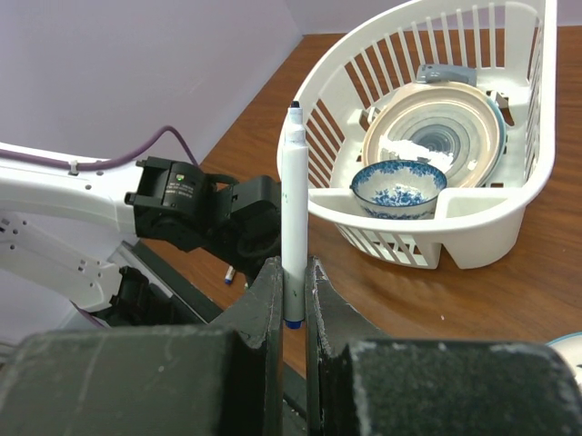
What's the 3D distance point (328, 232) to point (99, 213) (centimetres)? Tell me briefly.
=> Close to 34.3cm.
What's the 3D distance point (362, 304) to point (14, 194) (centimetres)? Tell me briefly.
=> Close to 41.4cm.
What's the 3D distance point (459, 57) to point (206, 145) (centimetres)? Tell me briefly.
=> Close to 59.4cm.
Say the depth of point (356, 157). Give it in centimetres. Tell me briefly.
=> I'd estimate 64.1cm.
